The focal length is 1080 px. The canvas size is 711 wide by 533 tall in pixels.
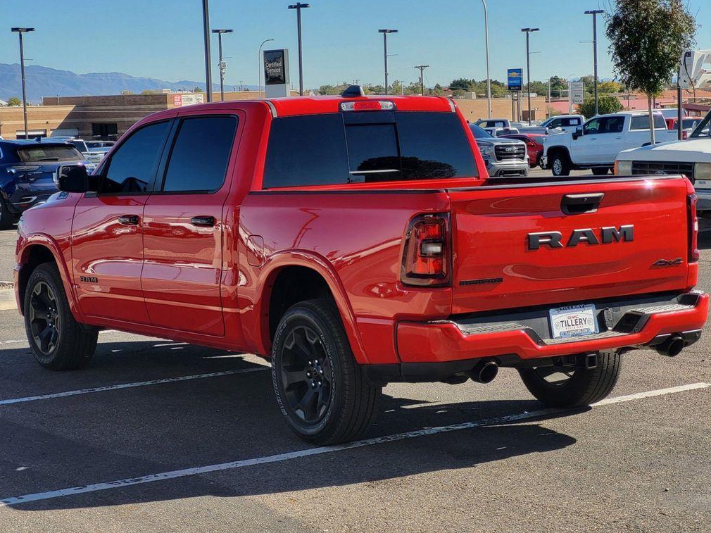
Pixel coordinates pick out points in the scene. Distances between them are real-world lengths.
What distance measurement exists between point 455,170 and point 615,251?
6.10 feet

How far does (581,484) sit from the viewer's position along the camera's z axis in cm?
528

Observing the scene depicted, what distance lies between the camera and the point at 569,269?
557cm

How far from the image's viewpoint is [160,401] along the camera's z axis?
7.37 meters

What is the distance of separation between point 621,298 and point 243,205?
7.38 ft

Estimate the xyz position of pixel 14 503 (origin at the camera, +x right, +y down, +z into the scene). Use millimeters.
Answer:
(-1640, 1141, 5208)

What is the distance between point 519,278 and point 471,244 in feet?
1.11

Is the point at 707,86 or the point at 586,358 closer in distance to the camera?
the point at 586,358

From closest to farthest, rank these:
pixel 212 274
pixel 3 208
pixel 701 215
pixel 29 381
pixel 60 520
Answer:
pixel 60 520, pixel 212 274, pixel 29 381, pixel 701 215, pixel 3 208

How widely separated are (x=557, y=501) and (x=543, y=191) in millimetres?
1528

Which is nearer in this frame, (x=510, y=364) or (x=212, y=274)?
(x=510, y=364)

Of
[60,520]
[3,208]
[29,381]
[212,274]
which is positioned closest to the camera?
[60,520]

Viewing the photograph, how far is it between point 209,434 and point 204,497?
1.23m

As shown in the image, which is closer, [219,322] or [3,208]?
[219,322]

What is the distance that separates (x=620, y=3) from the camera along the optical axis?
3439cm

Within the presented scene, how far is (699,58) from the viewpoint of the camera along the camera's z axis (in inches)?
864

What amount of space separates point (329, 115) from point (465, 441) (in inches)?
88.7

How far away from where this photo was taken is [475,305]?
537cm

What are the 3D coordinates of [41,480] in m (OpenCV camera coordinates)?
(-1.61, 1.10, 5.57)

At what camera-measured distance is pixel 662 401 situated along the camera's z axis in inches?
272

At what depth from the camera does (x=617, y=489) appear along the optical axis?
518 cm

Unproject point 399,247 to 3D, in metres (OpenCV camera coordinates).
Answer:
(0.22, -0.09, 5.36)

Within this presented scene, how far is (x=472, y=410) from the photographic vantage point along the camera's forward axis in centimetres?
688
